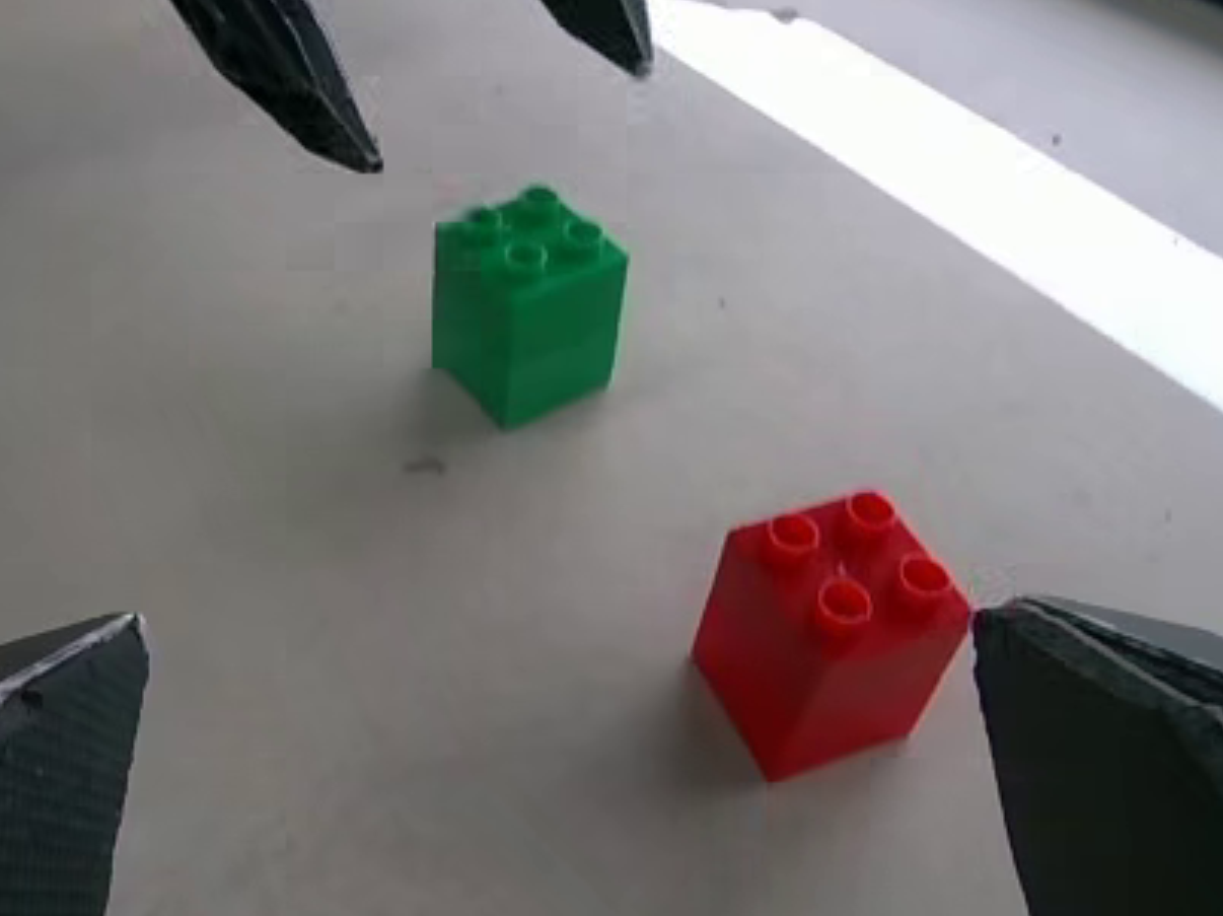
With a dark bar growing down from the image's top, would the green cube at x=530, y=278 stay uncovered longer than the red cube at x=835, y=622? no
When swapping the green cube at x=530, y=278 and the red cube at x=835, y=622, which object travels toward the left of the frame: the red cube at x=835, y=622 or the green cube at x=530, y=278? the red cube
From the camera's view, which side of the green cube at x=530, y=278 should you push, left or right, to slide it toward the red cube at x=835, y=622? left
